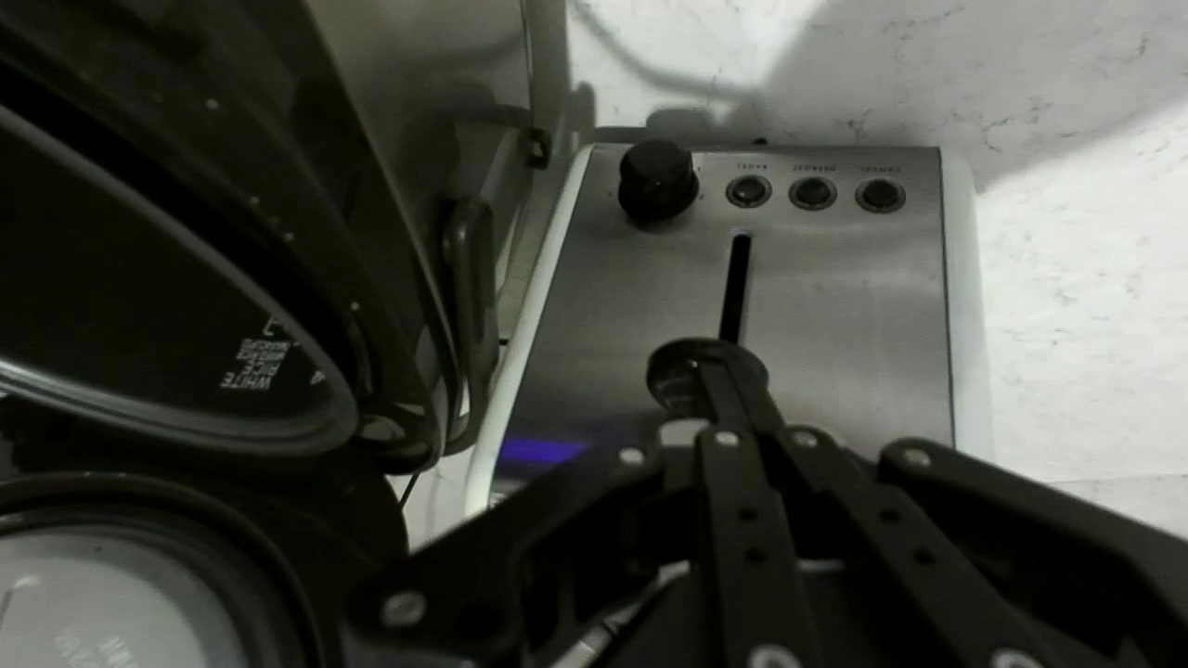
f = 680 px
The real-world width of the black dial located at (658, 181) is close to 29 mm.
